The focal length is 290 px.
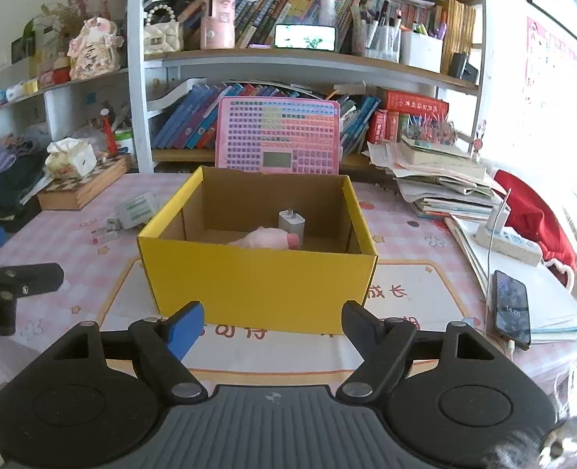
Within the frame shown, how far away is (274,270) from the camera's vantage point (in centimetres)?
27.9

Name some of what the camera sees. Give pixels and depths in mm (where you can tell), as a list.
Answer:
- yellow box [258, 277]: 284 mm
- table [417, 227]: 572 mm
- pink plush [271, 238]: 355 mm
- bookshelf [320, 61]

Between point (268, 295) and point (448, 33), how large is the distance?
838 mm

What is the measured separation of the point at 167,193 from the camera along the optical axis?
2.094ft

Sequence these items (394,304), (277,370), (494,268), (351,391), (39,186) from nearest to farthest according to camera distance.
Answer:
(351,391)
(277,370)
(394,304)
(494,268)
(39,186)

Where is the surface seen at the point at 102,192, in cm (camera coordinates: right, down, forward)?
(-47.5, -11.0, 63.0)

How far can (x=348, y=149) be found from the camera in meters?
0.809

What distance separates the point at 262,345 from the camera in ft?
1.023

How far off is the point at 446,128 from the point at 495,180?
332 mm

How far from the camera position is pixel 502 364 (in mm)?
55

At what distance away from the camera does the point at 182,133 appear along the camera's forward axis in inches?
30.66

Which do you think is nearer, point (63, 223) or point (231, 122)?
point (63, 223)

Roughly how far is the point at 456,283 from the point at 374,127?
1.709 ft

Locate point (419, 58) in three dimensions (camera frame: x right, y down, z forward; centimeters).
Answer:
(34.3, -44.9, 58.9)

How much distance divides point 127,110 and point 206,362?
0.851 metres

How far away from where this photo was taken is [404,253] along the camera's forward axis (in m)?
0.487

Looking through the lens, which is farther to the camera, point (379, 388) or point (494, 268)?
point (494, 268)

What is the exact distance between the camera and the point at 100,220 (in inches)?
20.33
